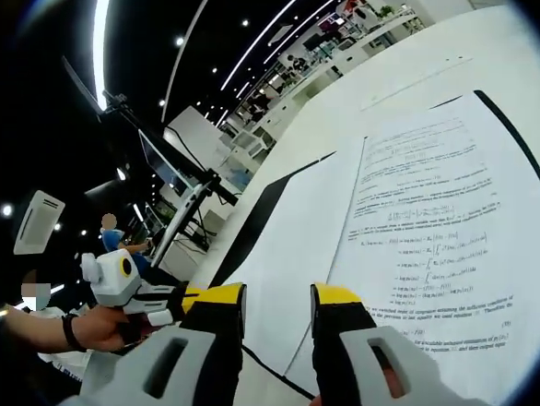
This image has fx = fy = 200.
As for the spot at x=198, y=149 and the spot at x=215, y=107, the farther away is the spot at x=215, y=107.
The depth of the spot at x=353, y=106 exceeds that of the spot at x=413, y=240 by 28.6 cm.
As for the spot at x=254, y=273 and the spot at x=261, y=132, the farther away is the spot at x=261, y=132.
